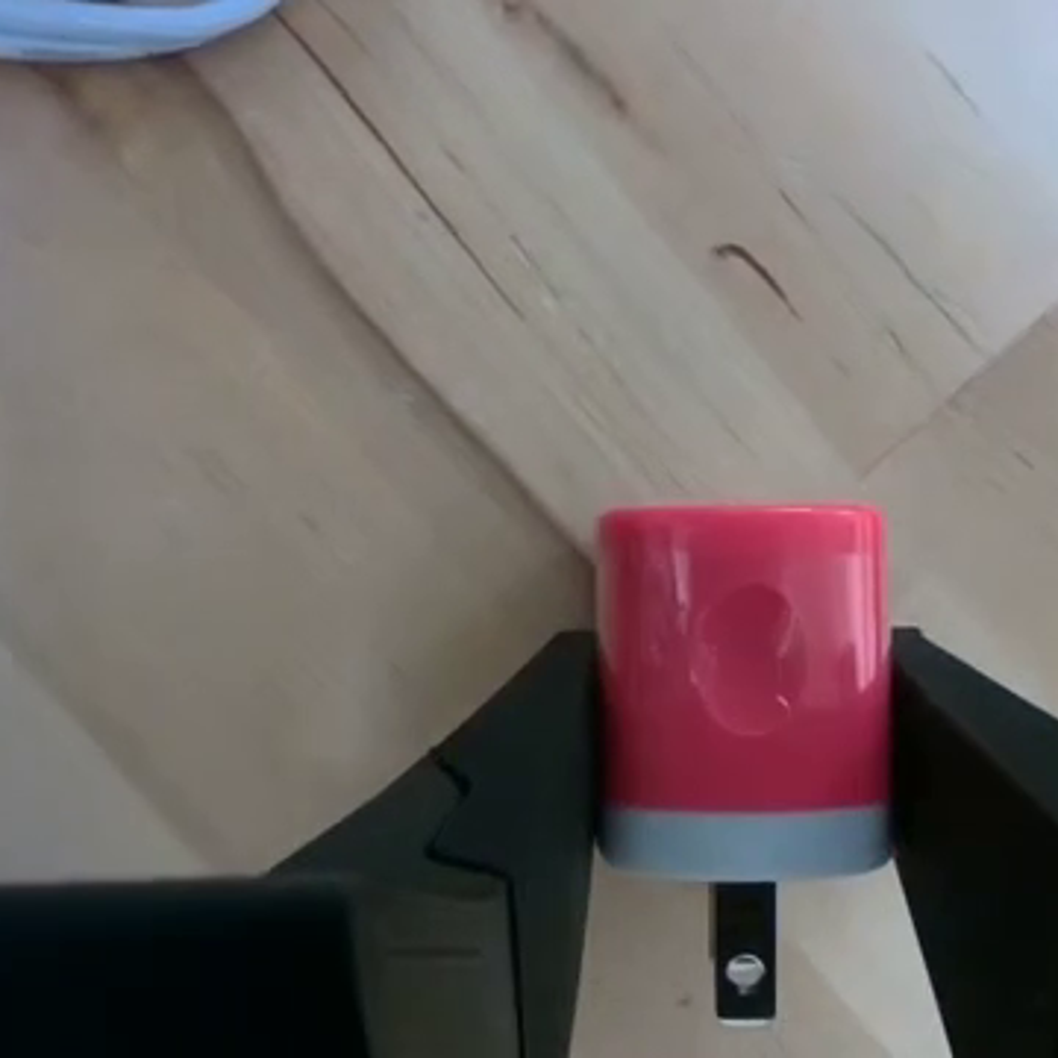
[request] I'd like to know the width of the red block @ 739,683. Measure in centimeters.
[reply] approx. 3 centimeters
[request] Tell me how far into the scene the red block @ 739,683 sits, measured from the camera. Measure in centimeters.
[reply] approx. 9 centimeters
